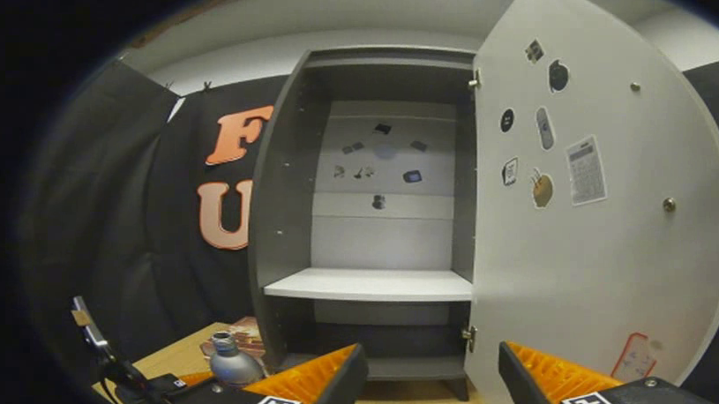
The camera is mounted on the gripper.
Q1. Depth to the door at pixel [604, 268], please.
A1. 0.132 metres

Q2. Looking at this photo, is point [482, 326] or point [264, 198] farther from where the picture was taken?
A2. point [264, 198]

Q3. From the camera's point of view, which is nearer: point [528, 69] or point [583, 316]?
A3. point [583, 316]

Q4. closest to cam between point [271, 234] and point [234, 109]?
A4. point [271, 234]

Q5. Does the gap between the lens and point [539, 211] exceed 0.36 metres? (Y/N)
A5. N

